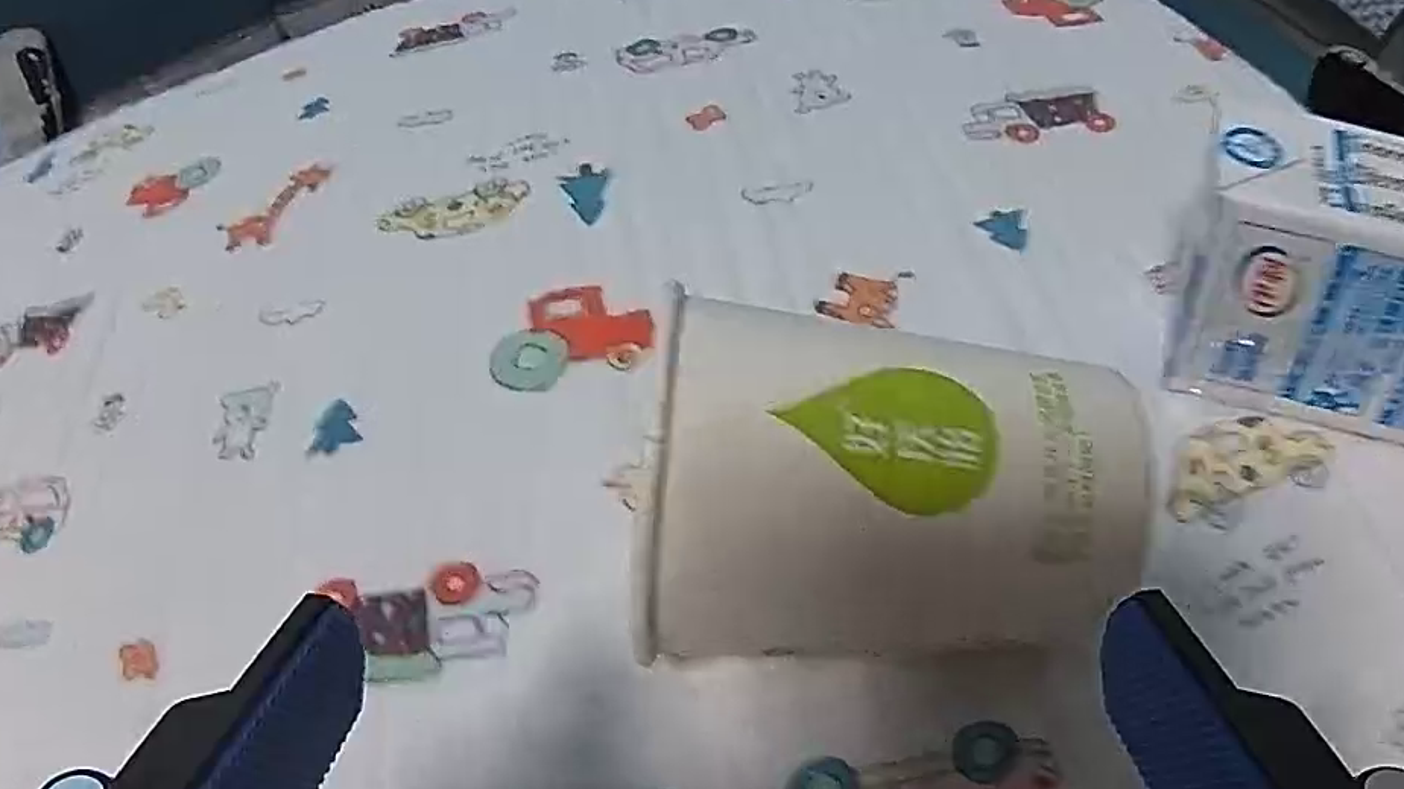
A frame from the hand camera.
the white paper cup near 850,490 z-depth (centimetres) = 13.5
width of the white paper cup near 850,490 (centimetres) = 5.3
